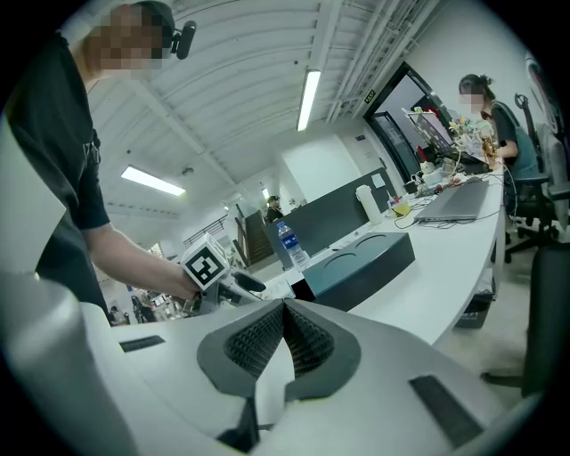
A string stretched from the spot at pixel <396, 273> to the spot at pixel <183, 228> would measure 181 in.
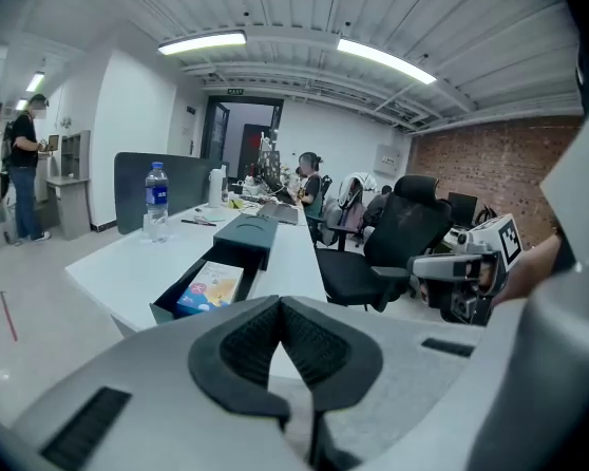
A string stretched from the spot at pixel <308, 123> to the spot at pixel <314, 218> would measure 106 in.
